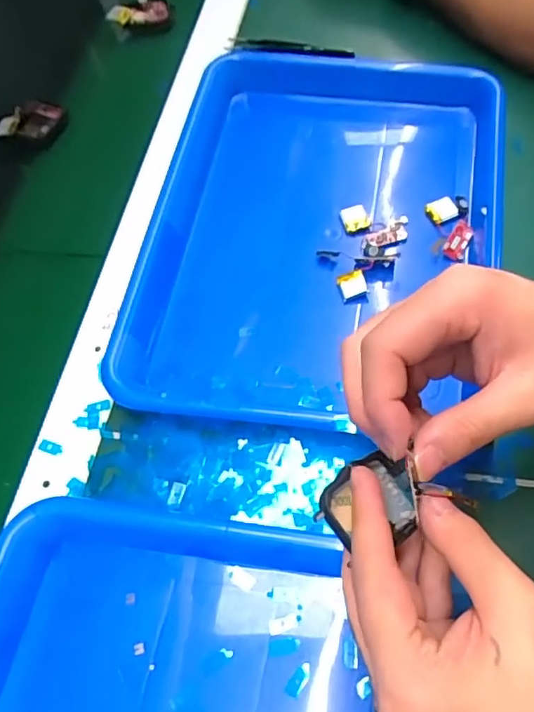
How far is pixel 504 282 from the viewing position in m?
0.205

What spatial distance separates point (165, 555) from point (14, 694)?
3.78 inches

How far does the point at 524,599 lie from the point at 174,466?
0.237 metres

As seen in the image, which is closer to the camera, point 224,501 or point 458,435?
point 458,435

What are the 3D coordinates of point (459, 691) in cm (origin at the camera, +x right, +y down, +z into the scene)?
(6.3, 11.0, 15.5)

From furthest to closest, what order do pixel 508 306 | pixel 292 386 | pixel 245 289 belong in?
pixel 245 289, pixel 292 386, pixel 508 306

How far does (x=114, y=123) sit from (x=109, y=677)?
1.493 ft

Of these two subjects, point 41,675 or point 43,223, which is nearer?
point 41,675

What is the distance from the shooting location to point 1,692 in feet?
0.946

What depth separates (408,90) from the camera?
0.469 meters

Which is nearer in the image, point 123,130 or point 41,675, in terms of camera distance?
point 41,675

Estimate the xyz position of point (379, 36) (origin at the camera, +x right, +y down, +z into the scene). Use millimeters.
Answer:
(116, -295, 541)

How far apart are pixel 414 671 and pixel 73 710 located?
0.209 meters

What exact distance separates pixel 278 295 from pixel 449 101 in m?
0.229

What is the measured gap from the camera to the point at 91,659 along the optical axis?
0.977 feet

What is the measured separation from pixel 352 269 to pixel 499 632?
0.937 feet

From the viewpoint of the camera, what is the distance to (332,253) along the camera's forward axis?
407 millimetres

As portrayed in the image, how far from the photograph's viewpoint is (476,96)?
1.496 ft

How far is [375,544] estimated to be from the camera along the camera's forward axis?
0.187 meters

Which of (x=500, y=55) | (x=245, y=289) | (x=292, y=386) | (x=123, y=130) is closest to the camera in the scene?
(x=292, y=386)

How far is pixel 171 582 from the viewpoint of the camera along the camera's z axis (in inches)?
12.46

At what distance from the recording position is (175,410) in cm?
34.8

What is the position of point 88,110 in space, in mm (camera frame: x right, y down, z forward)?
(-147, -210, 552)
